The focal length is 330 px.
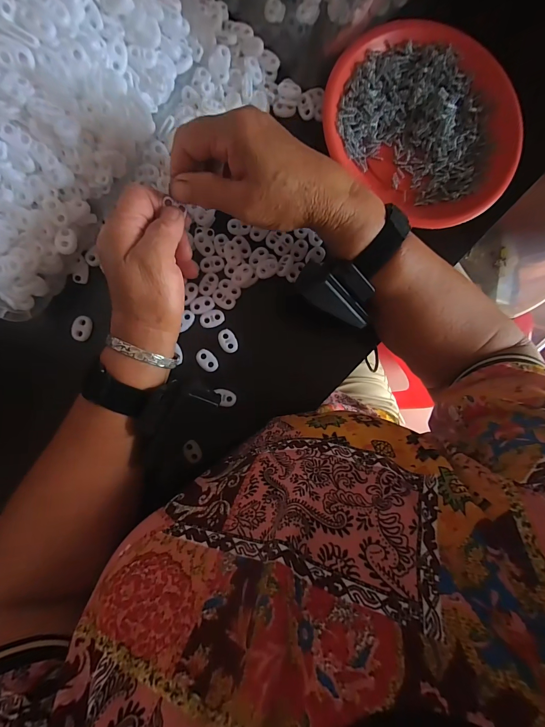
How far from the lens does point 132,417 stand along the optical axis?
0.777ft

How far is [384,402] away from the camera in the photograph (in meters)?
0.520

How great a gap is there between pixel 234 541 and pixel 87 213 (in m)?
0.272

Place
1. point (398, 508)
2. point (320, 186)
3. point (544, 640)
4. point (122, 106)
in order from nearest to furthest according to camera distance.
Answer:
point (544, 640)
point (398, 508)
point (320, 186)
point (122, 106)

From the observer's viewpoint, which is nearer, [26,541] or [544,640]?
[544,640]

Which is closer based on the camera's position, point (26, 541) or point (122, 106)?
point (26, 541)

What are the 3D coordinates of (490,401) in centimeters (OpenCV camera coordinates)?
(15.0, 2.6, 22.7)

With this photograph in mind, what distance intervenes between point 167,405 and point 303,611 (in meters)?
0.150

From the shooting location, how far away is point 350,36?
30.0 cm

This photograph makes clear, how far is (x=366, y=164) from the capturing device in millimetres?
327

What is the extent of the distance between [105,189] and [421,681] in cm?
36.3

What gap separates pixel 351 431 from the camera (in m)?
0.230

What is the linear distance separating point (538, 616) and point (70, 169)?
1.256 ft

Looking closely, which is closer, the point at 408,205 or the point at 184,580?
the point at 184,580

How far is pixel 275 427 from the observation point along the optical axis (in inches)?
10.66

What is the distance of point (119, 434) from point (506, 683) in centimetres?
23.6

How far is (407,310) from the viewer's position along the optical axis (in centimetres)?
26.9

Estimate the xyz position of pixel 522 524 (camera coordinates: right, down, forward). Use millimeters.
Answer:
(118, 76, 155)

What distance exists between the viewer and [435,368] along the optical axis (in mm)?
304

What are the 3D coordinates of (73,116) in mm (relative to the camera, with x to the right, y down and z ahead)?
(-150, -186, 248)

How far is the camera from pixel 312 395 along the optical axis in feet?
1.323

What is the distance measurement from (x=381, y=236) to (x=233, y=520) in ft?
0.732

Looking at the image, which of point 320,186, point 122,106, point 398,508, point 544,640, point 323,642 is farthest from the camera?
point 122,106
